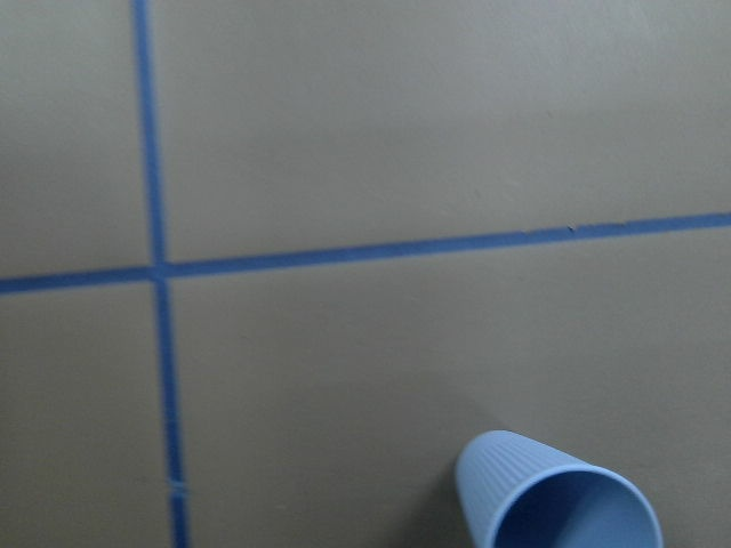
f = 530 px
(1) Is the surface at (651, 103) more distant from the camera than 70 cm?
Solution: no
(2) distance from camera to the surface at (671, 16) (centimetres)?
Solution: It's about 36.4 cm away.
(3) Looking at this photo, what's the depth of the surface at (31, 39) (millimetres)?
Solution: The camera is 333 mm from the surface at (31, 39).
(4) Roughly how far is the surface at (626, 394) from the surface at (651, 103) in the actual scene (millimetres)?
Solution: Around 198 mm, point to point.
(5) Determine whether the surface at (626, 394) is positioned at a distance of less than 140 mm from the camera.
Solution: no
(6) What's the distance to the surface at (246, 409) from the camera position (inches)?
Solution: Close to 13.2 in.
